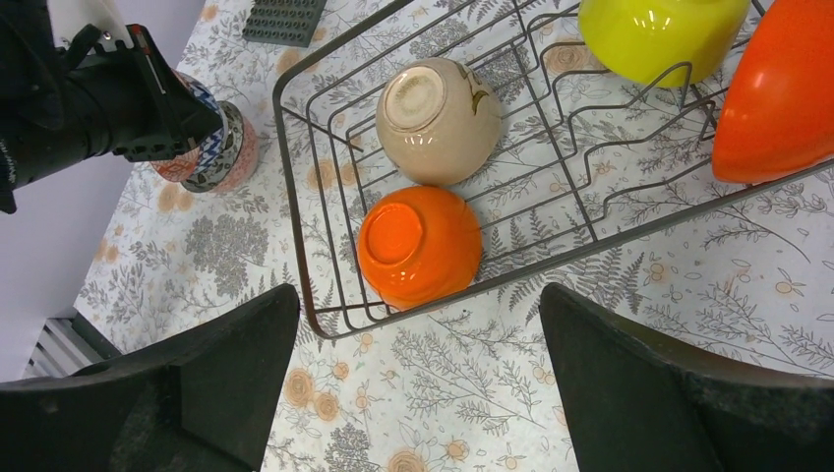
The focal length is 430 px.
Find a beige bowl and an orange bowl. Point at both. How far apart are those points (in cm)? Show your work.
Beige bowl: at (439, 108), depth: about 34.0 cm
Orange bowl: at (421, 231), depth: about 33.6 cm
Gap in the image plane: about 9.9 cm
Depth gap = 34.0 - 33.6 = 0.4 cm
Straight-line distance = sqrt(gap in the image plane^2 + depth gap^2) = sqrt(9.9^2 + 0.4^2) = 9.9 cm
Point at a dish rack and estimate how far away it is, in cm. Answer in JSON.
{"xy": [603, 143], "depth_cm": 36.5}
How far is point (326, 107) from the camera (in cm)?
51.6
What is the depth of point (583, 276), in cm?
35.2
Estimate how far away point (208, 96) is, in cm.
43.1
